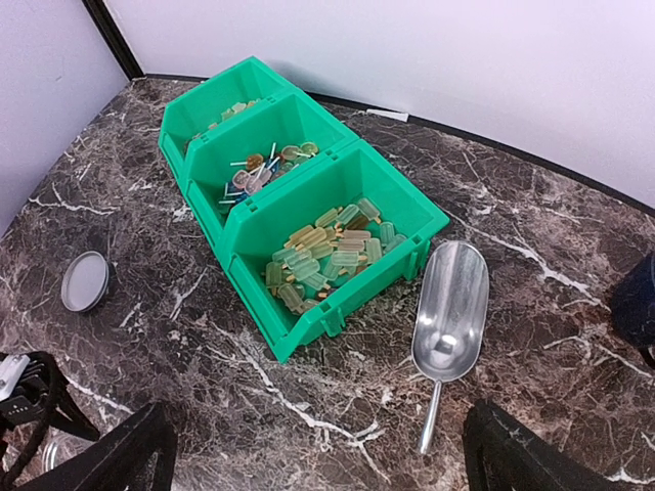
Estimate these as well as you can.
Does the lid lie left or right of the jaws? Answer in JSON.
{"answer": "left"}
In order to align with the metal scoop, should the arm translate left or right? Answer in JSON.
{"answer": "right"}
Would the gripper still be short of the green three-compartment bin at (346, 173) after advancing 0.16 meters in the direction it points? Answer in JSON.
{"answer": true}
Sideways, where's the green three-compartment bin compared to the fingertips? [meters] Answer in JSON. Positive means right.
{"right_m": 0.03}
Question for the scene: gripper goes 0.6 meters ahead in its facing direction — is the lid still beyond it? Answer in JSON.
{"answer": false}
The metal scoop: how far in front of the fingers, along the direction the hand points? [meters] Answer in JSON.
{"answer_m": 0.16}
